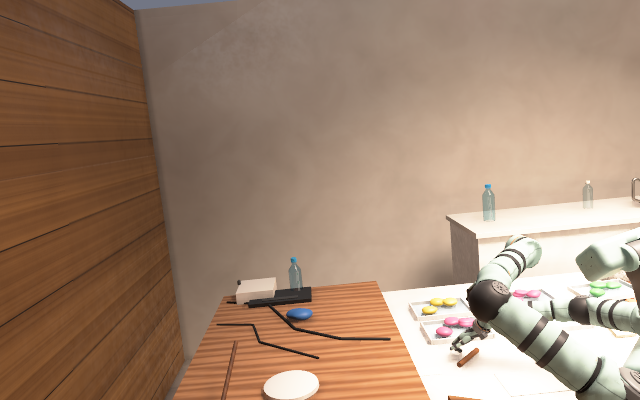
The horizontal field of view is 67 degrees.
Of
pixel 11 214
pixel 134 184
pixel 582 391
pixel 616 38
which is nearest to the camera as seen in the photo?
pixel 582 391

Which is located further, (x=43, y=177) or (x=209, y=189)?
(x=209, y=189)

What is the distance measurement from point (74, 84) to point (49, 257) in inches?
34.41

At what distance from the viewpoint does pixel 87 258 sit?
228.1 cm

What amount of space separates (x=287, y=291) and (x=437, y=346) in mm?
977

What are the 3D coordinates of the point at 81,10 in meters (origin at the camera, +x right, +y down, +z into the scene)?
(-1.227, -0.975, 2.481)

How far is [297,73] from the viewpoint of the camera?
337.5 centimetres

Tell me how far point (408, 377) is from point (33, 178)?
63.67 inches

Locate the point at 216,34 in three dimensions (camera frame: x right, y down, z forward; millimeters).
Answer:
(-713, -1140, 3322)

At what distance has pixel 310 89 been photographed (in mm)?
3393

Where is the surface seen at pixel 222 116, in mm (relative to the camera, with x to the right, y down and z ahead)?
(-688, -589, 3403)

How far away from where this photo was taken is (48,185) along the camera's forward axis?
6.585ft

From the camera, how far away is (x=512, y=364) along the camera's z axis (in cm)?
171.8

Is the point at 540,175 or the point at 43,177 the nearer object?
the point at 43,177

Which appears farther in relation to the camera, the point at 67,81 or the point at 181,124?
the point at 181,124

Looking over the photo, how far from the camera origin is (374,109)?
11.237 ft

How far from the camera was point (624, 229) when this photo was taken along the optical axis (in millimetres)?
2668

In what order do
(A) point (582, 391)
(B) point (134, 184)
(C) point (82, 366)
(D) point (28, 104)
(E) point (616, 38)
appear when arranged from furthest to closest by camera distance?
(E) point (616, 38)
(B) point (134, 184)
(C) point (82, 366)
(D) point (28, 104)
(A) point (582, 391)

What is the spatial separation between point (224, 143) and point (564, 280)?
230.7 centimetres

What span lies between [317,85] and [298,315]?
1.764m

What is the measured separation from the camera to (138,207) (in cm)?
300.8

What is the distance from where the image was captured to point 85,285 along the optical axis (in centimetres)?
223.6

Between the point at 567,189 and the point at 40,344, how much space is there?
3.411 m
